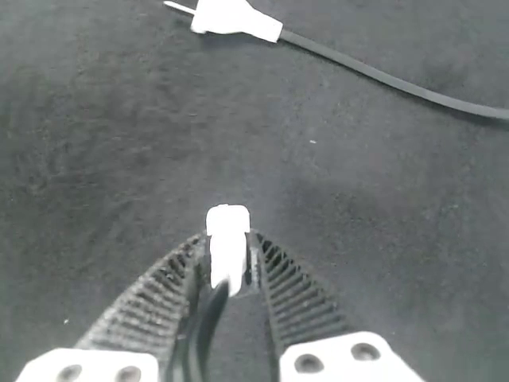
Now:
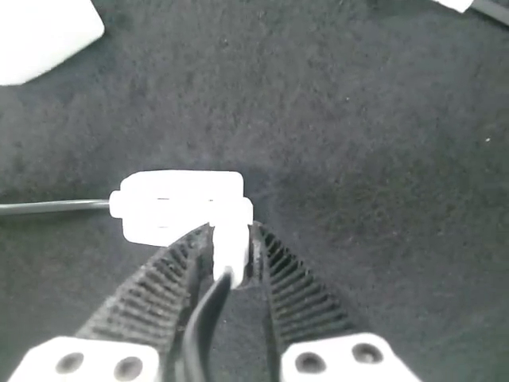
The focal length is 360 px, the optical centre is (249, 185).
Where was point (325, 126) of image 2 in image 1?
[174, 138]
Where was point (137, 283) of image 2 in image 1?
on the gripper
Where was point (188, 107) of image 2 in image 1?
[48, 125]
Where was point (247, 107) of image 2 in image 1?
[103, 124]
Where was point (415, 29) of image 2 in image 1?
[239, 57]
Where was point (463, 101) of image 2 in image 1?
[285, 113]
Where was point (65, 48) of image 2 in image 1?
out of view
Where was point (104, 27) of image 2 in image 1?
out of view
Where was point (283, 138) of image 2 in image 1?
[137, 149]
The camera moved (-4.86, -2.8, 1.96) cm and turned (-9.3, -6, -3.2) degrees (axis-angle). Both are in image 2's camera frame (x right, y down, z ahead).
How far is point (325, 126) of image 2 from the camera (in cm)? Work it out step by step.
Same point in image 1: (174, 138)
Lens distortion: small
With the camera's turn undone = (174, 138) rotated by (9.3, 6, 3.2) degrees = (215, 75)
Parallax in x = 215 - 325 = -110 px
Pixels from centre = 215 - 249 = -34 px
Depth = (focal length * move right - pixels from centre * move ahead) / parallax = (360 * (-4.86) - (-34) * 1.96) / (-110) = (-1749.6 - (-66.64)) / (-110) = -1682.96 / (-110) = 15.3 cm
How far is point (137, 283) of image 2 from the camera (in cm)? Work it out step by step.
Same point in image 1: it moves with the camera, so can't triangulate
Depth by eye ≈ 9.4 cm
